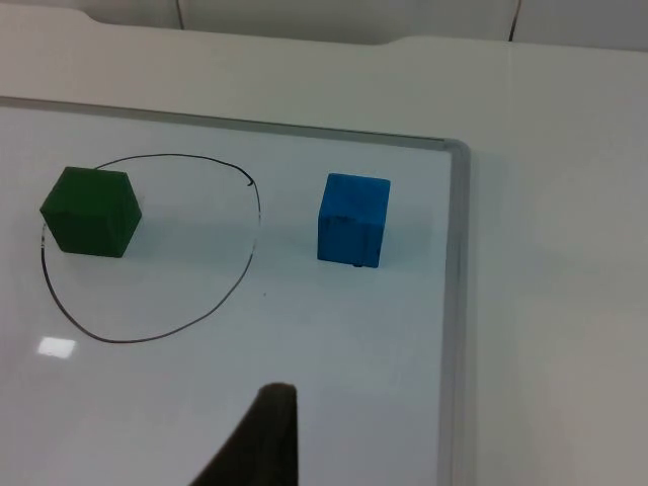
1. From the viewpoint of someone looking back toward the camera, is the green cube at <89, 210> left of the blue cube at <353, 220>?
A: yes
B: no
B
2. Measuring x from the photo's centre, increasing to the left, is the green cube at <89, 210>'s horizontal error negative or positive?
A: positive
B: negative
A
